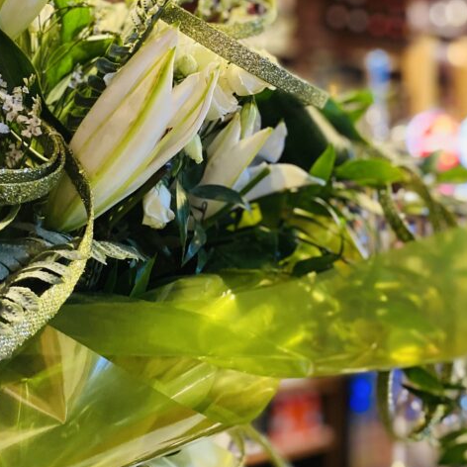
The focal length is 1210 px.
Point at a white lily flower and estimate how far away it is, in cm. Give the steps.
Location: (133, 129)
Opposite edges: (58, 229), (175, 32)
Apparent size = √((175 - 58)² + (229 - 32)²) = 229 px
Real size ≈ 13.0 cm
Depth = focal length · real size / apparent size = 1210 · 13.0 / 229 = 68.7 cm
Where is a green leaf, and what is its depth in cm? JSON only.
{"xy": [1, 41], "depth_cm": 69.8}
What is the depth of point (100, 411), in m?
0.687
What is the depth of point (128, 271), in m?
0.767
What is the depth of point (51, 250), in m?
0.679
